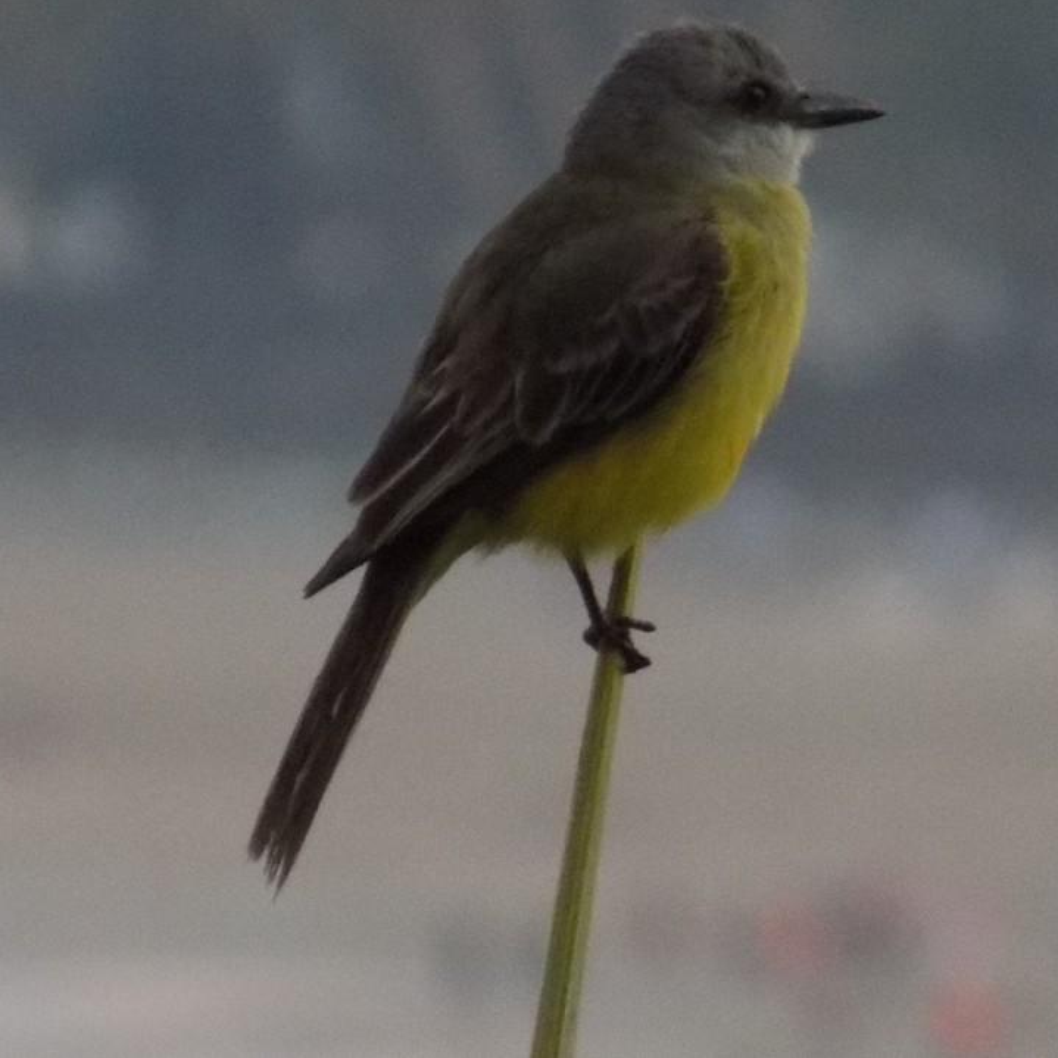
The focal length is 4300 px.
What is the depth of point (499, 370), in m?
0.842
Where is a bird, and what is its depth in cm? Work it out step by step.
Position in the image: (586, 367)
Edges: (255, 854), (785, 69)
Size in the image = √((785 - 255)² + (854 - 69)²) = 947 px
True size ≈ 19.2 cm
Depth = focal length × true size / size in the image = 4300 × 19.2 / 947 = 87.2 cm
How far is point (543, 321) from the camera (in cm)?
84.8
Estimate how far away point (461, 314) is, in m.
0.852
